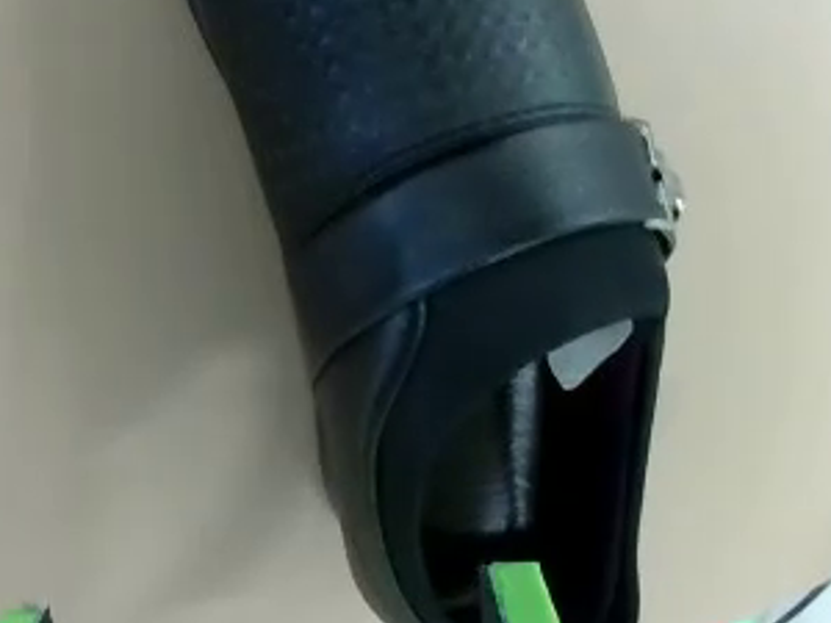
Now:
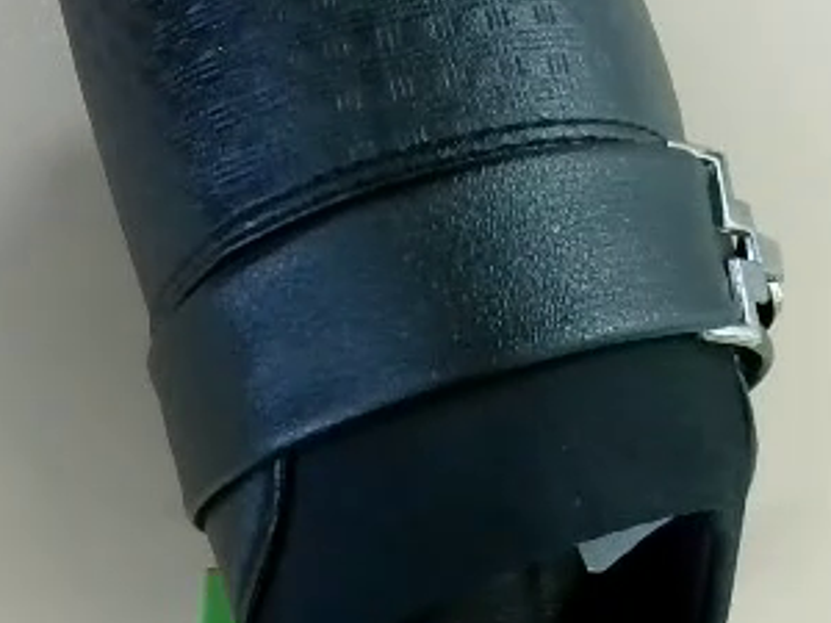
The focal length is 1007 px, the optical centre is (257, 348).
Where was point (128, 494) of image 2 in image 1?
[216, 379]
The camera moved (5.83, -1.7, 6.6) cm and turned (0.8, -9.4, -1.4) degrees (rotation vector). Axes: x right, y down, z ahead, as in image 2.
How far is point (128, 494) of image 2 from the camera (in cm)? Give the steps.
Match in image 1: (216, 379)
Lens distortion: small
Corrected for the turn = (216, 379) rotated by (-0.8, 9.4, 1.4) degrees = (381, 394)
Parallax in x = 381 - 128 = 253 px
Pixels from centre = 381 - 257 = 124 px
Depth = (focal length * move right - pixels from centre * move ahead) / parallax = (1007 * 5.83 - 124 * 6.6) / 253 = (5870.81 - 818.4) / 253 = 5052.41 / 253 = 20.0 cm
